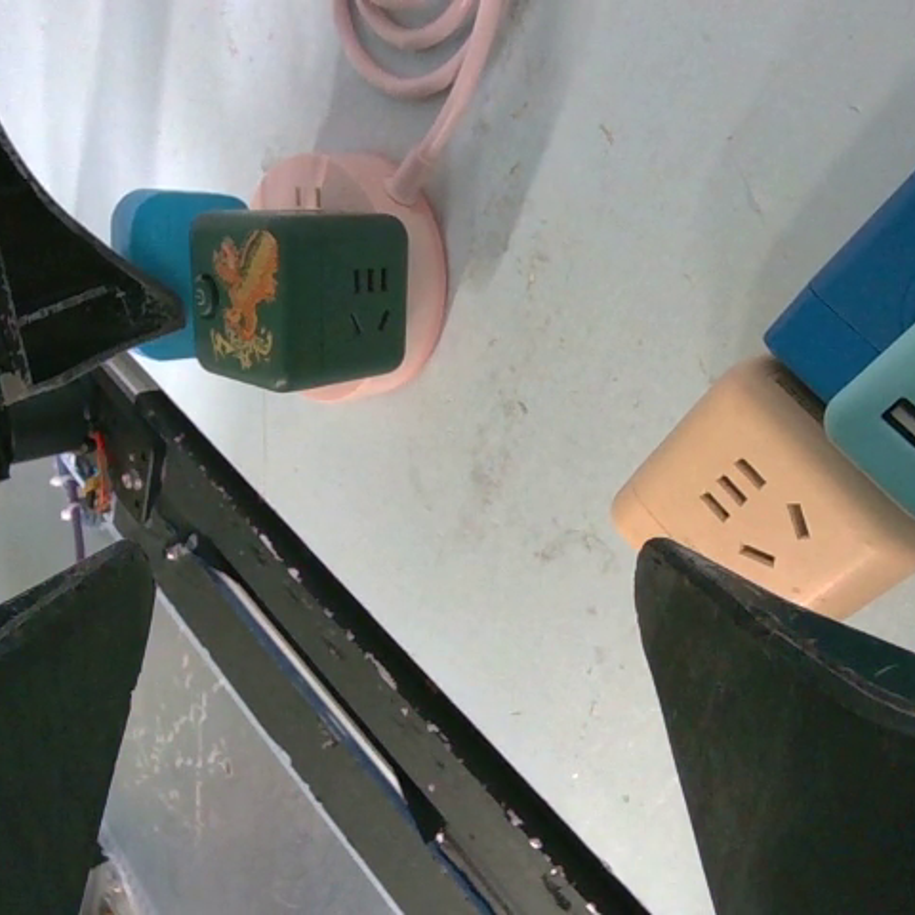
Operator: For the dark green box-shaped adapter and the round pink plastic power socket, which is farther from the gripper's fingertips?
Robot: The round pink plastic power socket
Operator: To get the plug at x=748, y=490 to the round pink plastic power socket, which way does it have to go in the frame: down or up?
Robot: Up
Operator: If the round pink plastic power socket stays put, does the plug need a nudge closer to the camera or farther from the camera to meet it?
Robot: Farther
